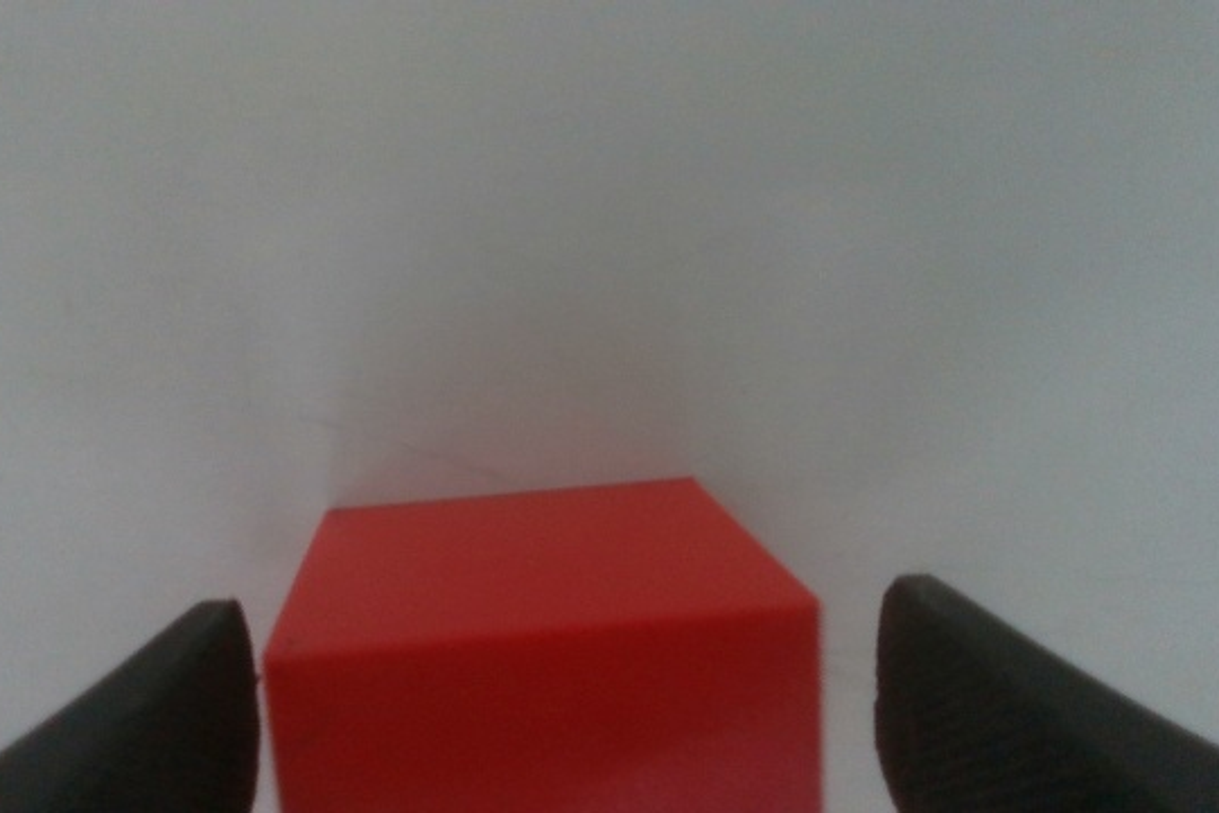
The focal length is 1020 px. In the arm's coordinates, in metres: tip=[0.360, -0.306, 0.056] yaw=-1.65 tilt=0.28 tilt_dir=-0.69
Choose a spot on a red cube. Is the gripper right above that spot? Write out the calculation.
Red cube: pixel (542, 656)
Where the gripper would land: (577, 673)
Gap right in the image ≈ -0.007 m
Gap up in the image ≈ 0.010 m
Image right, in the arm's axes = (cos(yaw), sin(yaw)) = (cos(-1.65), sin(-1.65)) = (-0.079, -0.997)
Image up, in the arm's axes = (-sin(yaw), cos(yaw)) = (0.997, -0.079)
Move = gap right · image right + gap up · image up = -0.007 · (-0.079, -0.997) + 0.010 · (0.997, -0.079) = (0.011, 0.006) m
Goal = tip + move = (0.360, -0.306) + (0.011, 0.006) = (0.371, -0.300) m
Distance to move = √(0.011² + 0.006²) = 0.013 m
Lined up (within 0.02 m)? 0.013 < 0.02, so yes
